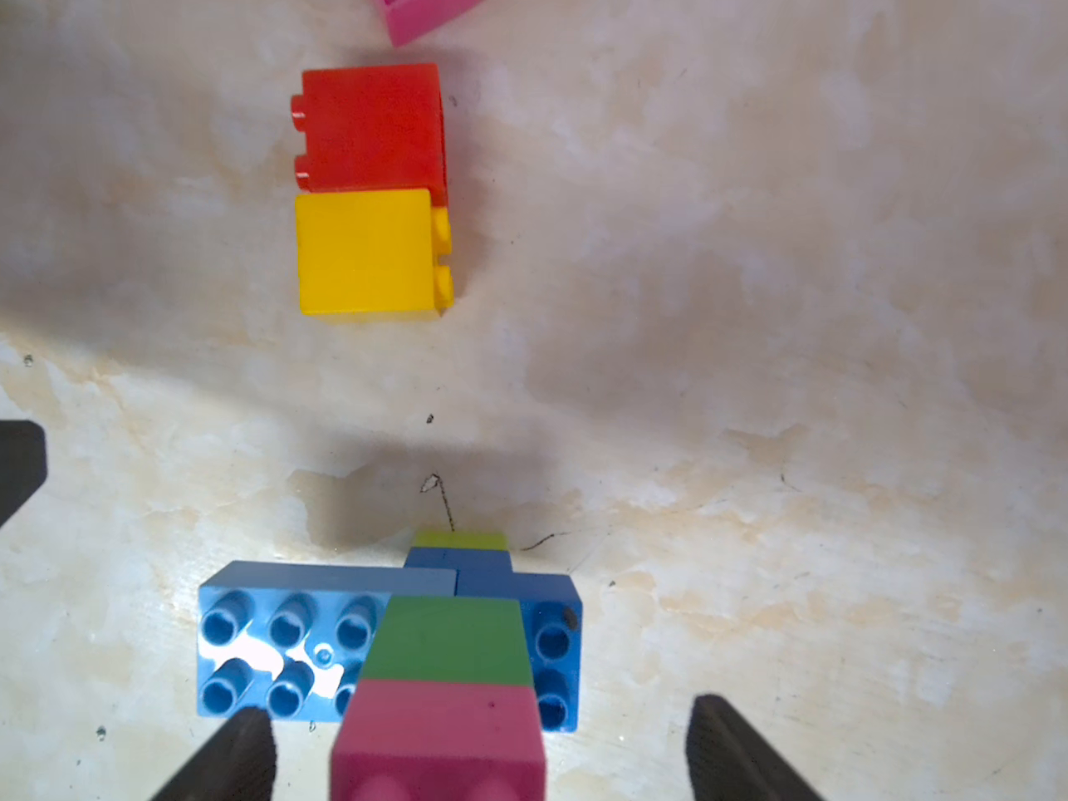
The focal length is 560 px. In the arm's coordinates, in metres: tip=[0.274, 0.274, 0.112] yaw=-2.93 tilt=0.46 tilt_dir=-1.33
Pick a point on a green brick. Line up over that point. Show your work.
Green brick: pixel (449, 641)
Going straight down, the gripper lands at: (483, 736)
Error right in the image ≈ -0.008 m
Error up in the image ≈ 0.008 m
Image right, in the arm's axes = (cos(yaw), sin(yaw)) = (cos(-2.93), sin(-2.93)) = (-0.978, -0.210)
Image up, in the arm's axes = (-sin(yaw), cos(yaw)) = (0.210, -0.978)
Move = error right * image right + error up * image up = -0.008 * (-0.978, -0.210) + 0.008 * (0.210, -0.978) = (0.010, -0.006) m
Goal = tip + move = (0.274, 0.274) + (0.010, -0.006) = (0.284, 0.268) m
Length of the move = sqrt(0.010^2 + (-0.006)^2) = 0.012 m
Lined up before the move (within 0.02 m)? 0.012 < 0.02, so yes
